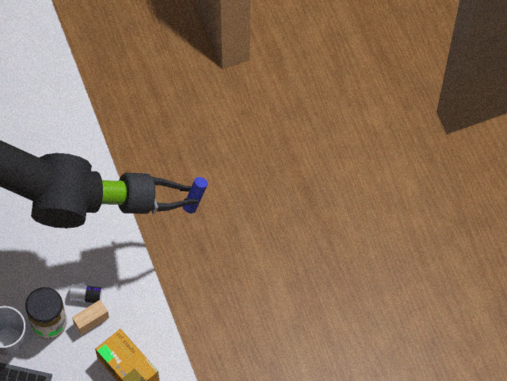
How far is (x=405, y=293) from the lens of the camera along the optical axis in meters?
5.16

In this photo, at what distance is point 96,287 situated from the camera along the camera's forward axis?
414.9cm

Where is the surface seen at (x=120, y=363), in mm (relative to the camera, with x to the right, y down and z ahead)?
(-262, 339, 4051)

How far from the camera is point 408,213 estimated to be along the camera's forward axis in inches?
206.22

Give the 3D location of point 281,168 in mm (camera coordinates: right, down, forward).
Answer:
(72, -56, 5283)

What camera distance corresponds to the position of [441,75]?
538.4 cm

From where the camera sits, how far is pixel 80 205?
3.90 metres

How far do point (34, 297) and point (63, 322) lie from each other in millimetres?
92

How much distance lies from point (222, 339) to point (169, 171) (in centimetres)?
46.9

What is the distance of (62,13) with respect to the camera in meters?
5.45

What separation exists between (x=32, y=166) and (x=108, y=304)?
1.373 feet

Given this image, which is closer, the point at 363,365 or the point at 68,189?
the point at 68,189

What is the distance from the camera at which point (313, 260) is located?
5188mm

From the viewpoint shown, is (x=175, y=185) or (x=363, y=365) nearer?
(x=175, y=185)

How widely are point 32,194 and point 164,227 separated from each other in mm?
1347

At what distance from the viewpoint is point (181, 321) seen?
5.13m
